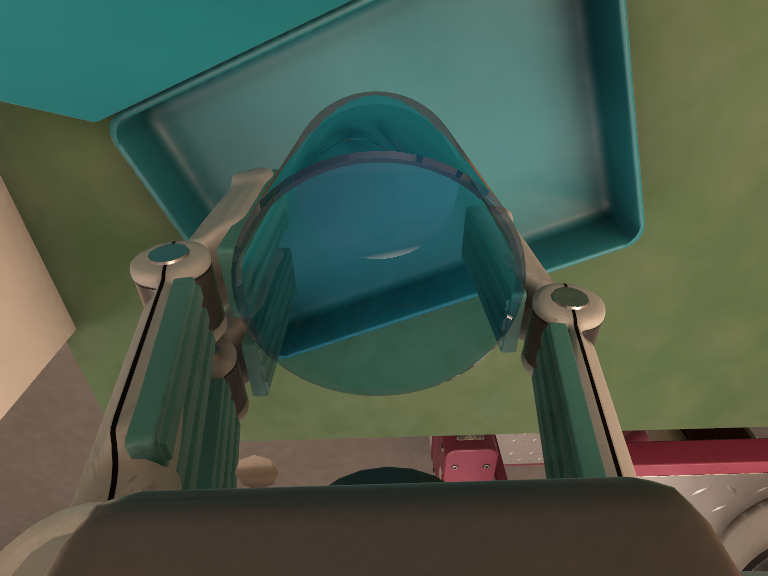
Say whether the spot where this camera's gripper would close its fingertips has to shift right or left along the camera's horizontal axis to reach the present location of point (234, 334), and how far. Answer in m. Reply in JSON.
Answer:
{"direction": "left", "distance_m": 0.035}

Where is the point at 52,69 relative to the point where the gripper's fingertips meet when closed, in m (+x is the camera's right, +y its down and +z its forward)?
(-0.095, -0.056, 0.002)

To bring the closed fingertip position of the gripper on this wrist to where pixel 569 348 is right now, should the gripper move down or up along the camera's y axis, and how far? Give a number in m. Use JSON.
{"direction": "down", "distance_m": 0.019}

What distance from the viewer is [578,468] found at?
6.7 cm

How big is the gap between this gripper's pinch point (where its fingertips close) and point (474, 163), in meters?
0.117

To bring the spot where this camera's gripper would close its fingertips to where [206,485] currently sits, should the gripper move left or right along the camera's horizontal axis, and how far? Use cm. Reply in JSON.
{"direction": "left", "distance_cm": 2.9}

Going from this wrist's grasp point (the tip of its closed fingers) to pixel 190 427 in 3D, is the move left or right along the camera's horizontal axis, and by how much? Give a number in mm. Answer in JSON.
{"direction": "left", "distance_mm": 27}

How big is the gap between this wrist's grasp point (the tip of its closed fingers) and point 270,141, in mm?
117

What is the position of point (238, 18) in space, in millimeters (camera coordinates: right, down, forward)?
(-45, -84, 143)

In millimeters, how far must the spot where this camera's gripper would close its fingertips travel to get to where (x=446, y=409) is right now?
224

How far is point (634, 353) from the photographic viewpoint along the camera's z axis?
30.4 centimetres

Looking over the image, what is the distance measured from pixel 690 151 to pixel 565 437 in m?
0.219

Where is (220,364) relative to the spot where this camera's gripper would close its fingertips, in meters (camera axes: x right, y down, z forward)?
(-0.035, 0.025, -0.030)

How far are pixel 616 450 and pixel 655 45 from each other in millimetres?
204

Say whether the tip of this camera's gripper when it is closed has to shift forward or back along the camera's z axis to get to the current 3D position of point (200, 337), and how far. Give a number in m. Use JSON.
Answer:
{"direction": "back", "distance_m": 0.050}

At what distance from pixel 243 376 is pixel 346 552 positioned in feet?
0.353

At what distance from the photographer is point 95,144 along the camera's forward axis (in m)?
0.220

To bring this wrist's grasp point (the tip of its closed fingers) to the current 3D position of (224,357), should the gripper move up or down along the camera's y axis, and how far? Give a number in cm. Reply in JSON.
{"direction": "down", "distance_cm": 2.3}

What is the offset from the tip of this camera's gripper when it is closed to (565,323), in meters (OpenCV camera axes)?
(0.039, 0.015, -0.038)

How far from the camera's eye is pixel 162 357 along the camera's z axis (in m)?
0.067
